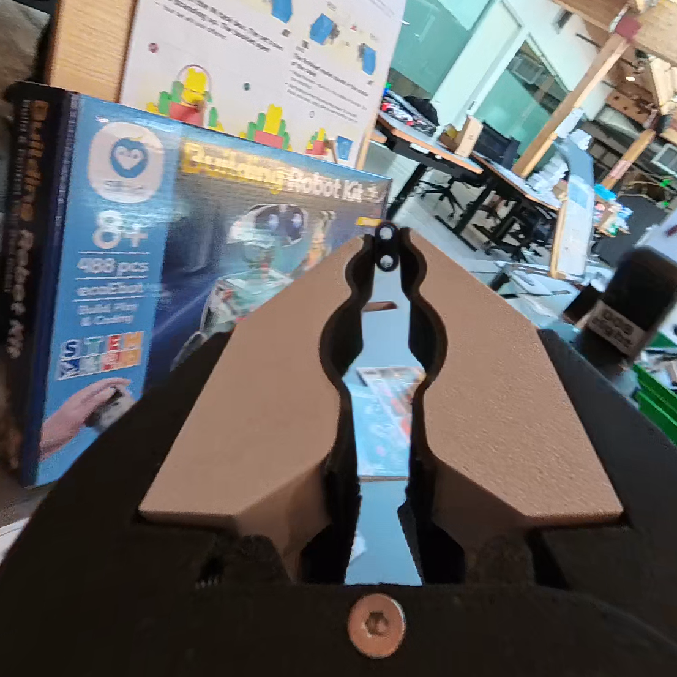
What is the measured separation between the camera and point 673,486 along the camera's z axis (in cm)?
6.5

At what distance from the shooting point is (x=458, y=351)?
0.294ft

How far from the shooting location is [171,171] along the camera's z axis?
0.993 ft

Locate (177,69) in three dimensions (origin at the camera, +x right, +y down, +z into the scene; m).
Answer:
(-0.115, -0.202, 0.358)

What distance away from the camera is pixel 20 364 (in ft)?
0.974

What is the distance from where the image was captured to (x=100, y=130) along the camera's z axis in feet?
0.861

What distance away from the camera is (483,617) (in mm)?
53

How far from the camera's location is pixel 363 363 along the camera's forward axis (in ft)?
2.138

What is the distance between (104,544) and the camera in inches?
2.71

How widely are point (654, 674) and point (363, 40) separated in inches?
21.50

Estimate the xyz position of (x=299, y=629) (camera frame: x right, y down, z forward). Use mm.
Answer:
(-3, 29, 55)

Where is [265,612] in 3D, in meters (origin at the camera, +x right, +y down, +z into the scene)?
(-0.007, 0.028, 0.056)

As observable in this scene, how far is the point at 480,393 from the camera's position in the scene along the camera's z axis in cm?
8.1
